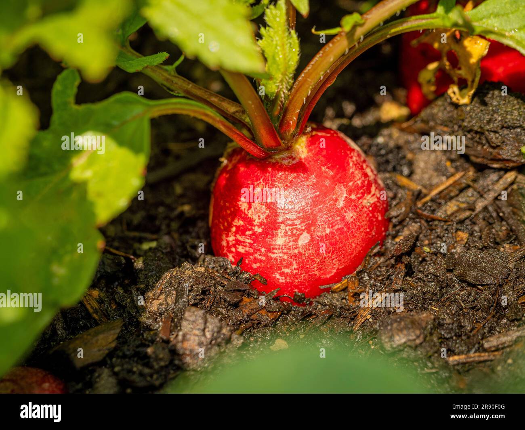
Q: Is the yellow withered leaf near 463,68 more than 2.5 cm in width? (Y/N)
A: N
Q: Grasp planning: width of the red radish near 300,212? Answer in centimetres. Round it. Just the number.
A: 3
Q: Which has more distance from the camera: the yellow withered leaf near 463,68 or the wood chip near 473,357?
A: yellow withered leaf
